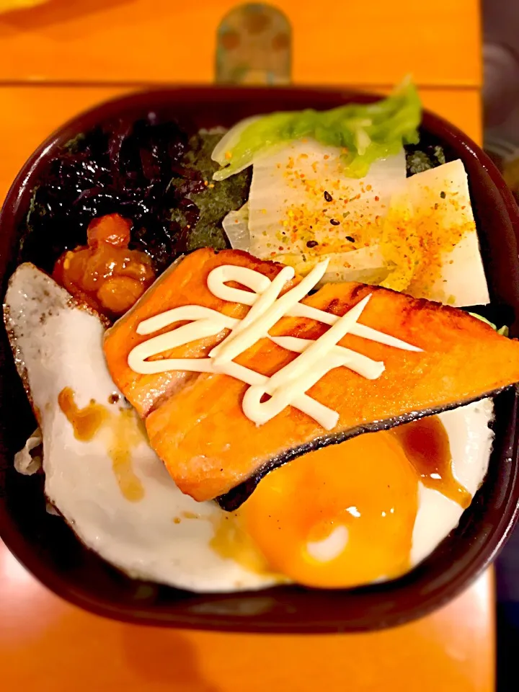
> Estimate how far from the lens the mayonnaise drizzle near <255, 330> is. Measure in cm. Round it.
approx. 22cm
> Tell me how far into the scene the fried egg sits, measured from the camera. Measure in cm. Round it.
approx. 23cm
> Depth reading at the grilled salmon fillet near <169, 298>? Measure in cm. Round it.
approx. 23cm
> How far are the mayonnaise drizzle near <255, 330> and the grilled salmon fillet near <169, 298> from each other? Measure in cm. Round it.
approx. 3cm
> Taking 50cm as the threshold, is pixel <289, 184> beyond it from the camera?
no
